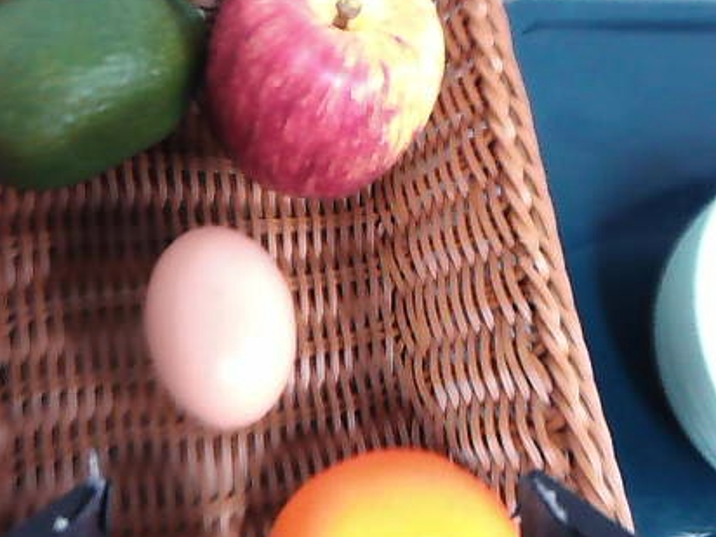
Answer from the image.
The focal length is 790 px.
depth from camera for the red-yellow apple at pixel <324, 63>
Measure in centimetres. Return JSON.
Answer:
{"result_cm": 21.7}
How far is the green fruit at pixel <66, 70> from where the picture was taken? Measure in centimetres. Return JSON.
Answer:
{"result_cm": 21.1}
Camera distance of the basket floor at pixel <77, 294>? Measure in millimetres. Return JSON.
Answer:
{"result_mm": 246}
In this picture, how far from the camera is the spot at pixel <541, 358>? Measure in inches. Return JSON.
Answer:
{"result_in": 9.4}
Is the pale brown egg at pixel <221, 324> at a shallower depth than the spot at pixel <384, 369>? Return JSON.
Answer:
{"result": true}
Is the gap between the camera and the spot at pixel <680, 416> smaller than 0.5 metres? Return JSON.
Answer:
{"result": true}
